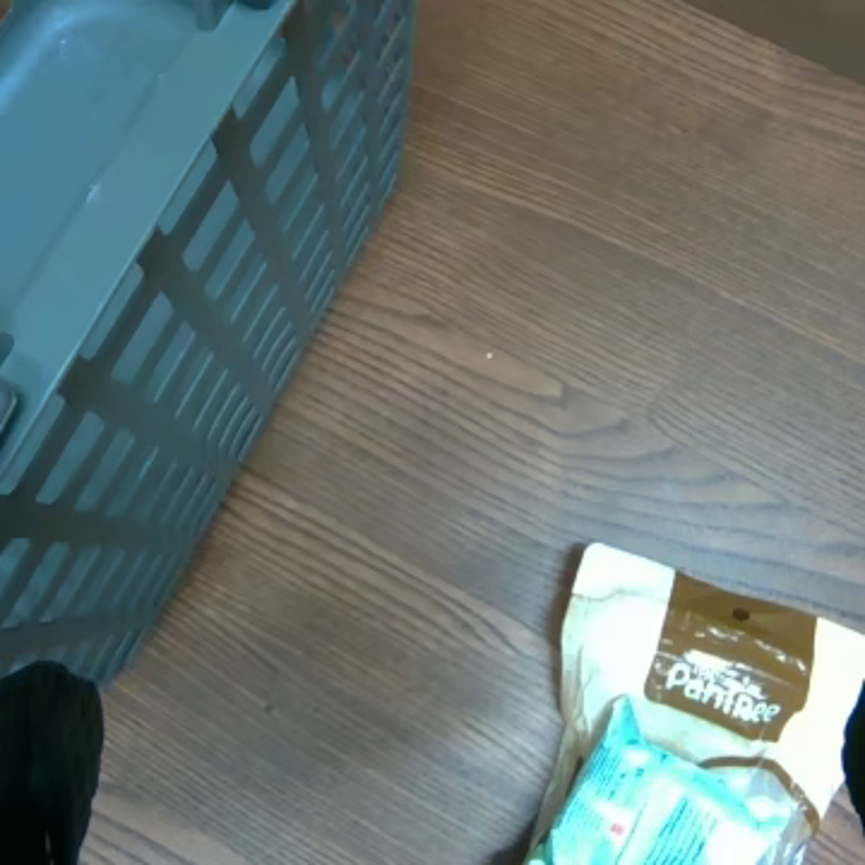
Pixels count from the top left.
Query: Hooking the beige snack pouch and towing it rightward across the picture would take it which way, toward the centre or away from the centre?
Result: away from the centre
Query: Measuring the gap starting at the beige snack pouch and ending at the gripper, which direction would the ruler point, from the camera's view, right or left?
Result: left
